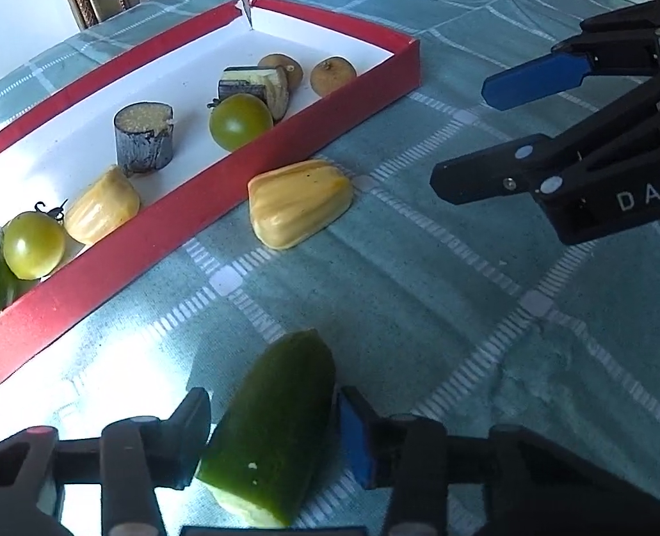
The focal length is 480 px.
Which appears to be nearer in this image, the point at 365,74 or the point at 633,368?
the point at 633,368

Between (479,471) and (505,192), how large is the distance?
4.10 inches

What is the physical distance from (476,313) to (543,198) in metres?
0.076

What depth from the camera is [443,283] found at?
20.1 cm

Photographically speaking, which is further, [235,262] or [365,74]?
[365,74]

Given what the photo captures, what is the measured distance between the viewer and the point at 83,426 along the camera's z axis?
6.60 inches

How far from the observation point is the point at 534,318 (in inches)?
7.30

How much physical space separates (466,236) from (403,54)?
0.422ft

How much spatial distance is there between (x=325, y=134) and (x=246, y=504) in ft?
0.652

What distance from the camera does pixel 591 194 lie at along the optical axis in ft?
0.378

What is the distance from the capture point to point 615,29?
17.0 cm

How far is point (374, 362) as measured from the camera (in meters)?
0.180

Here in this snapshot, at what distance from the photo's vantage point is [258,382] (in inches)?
5.56

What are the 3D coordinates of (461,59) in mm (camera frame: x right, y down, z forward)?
(103, -158, 331)

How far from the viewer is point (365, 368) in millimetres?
179

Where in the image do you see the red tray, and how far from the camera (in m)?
[187,233], 0.222 m

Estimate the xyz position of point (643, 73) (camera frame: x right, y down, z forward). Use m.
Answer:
(0.138, -0.083, 0.161)

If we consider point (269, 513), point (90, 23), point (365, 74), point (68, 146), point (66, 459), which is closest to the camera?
point (66, 459)

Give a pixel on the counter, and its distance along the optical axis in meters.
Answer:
[513, 361], 0.174 meters
